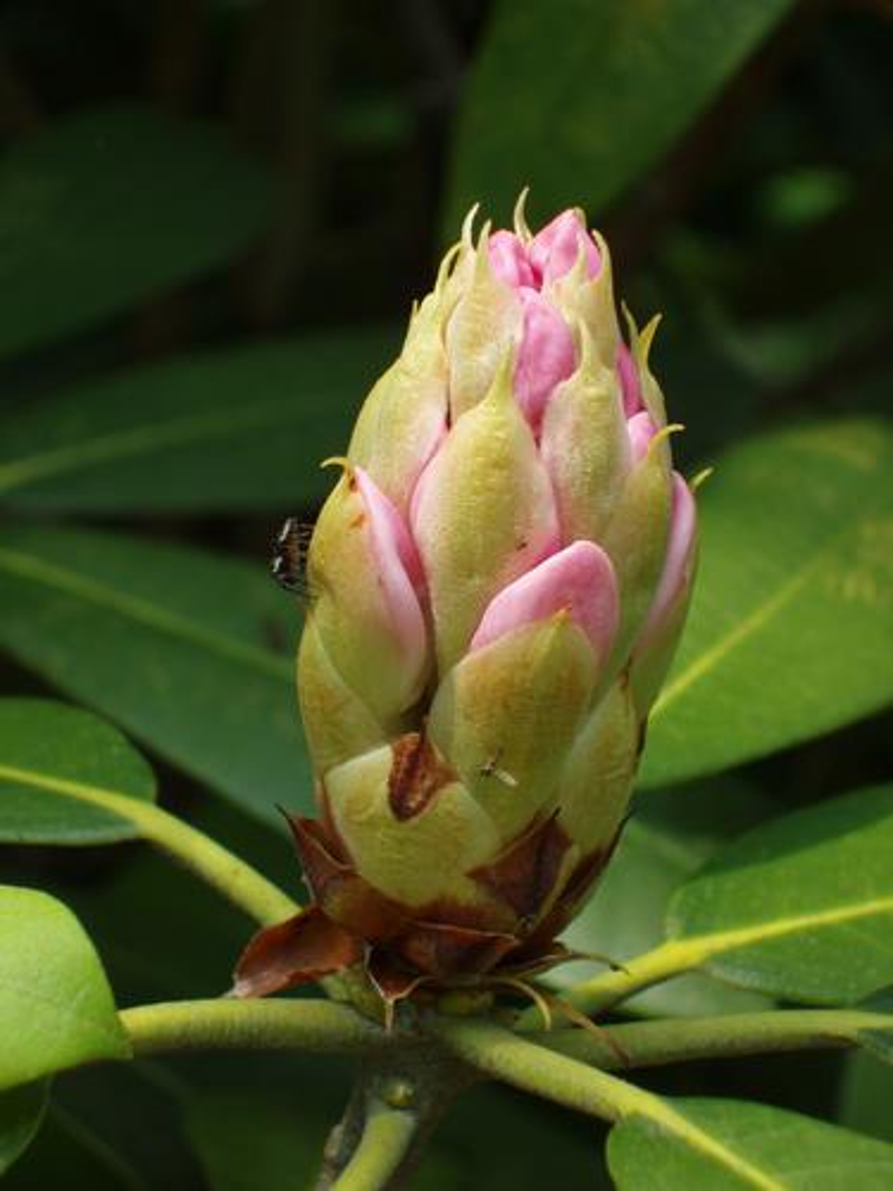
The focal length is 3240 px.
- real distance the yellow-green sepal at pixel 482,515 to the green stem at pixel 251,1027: 0.047 m
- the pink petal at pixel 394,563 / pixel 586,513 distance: 0.016 m
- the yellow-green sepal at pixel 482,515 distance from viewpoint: 0.254 m
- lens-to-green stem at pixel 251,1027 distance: 0.264 m
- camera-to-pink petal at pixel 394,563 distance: 0.258 m
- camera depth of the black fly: 0.280 m
